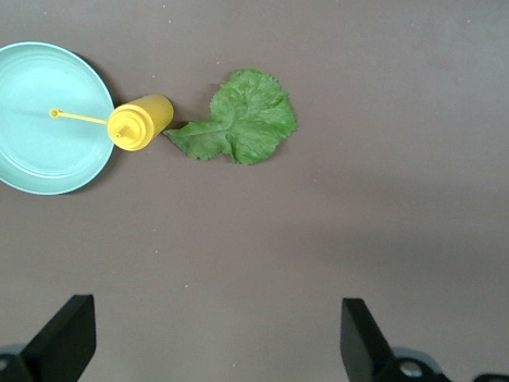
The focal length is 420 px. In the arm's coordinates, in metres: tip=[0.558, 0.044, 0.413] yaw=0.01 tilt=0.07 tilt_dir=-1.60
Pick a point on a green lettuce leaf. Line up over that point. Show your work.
Green lettuce leaf: pixel (252, 119)
Going straight down, the gripper lands at: (238, 144)
Gap right in the image ≈ 0.018 m
Gap up in the image ≈ 0.033 m
Image right, in the arm's axes = (cos(yaw), sin(yaw)) = (cos(0.01), sin(0.01)) = (1.000, 0.010)
Image up, in the arm's axes = (-sin(yaw), cos(yaw)) = (-0.010, 1.000)
Move = gap right × image right + gap up × image up = 0.018 × (1.000, 0.010) + 0.033 × (-0.010, 1.000) = (0.018, 0.033) m
New position = tip + move = (0.558, 0.044) + (0.018, 0.033) = (0.576, 0.077) m
Distance to move = √(0.018² + 0.033²) = 0.038 m
Already lined up (within 0.02 m)? 0.038 ≥ 0.02, so no
